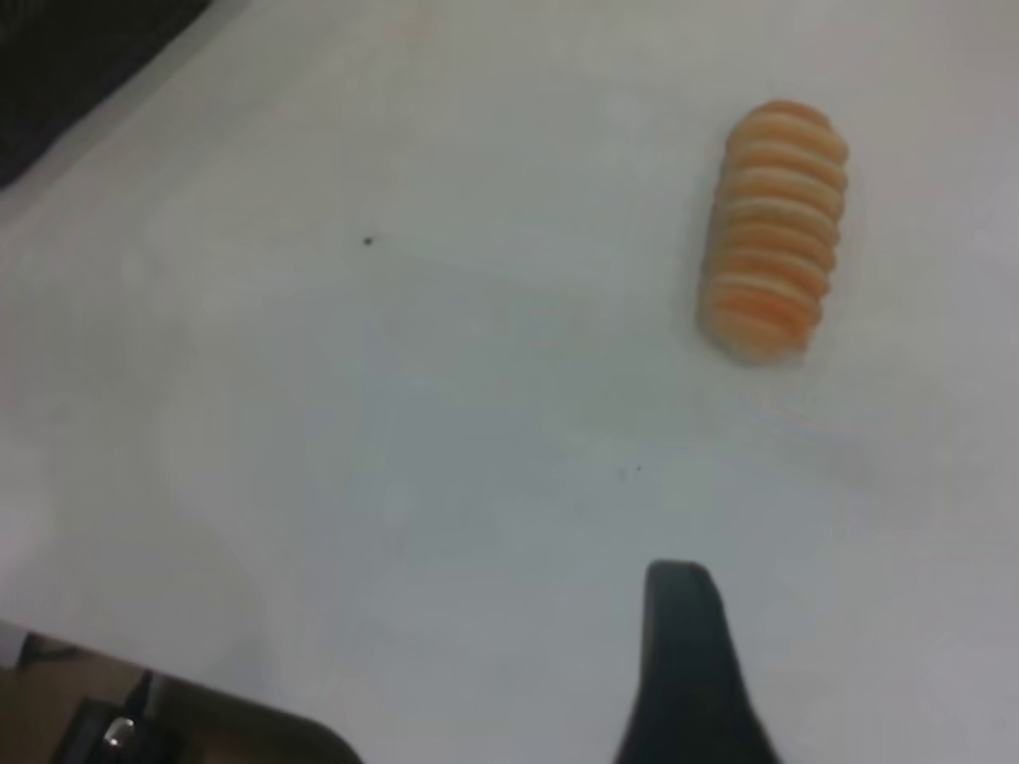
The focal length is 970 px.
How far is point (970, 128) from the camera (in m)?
0.544
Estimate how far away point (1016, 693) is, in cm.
42.3
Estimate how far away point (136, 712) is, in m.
0.439
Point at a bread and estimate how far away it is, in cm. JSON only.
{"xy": [774, 231], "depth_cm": 47.5}
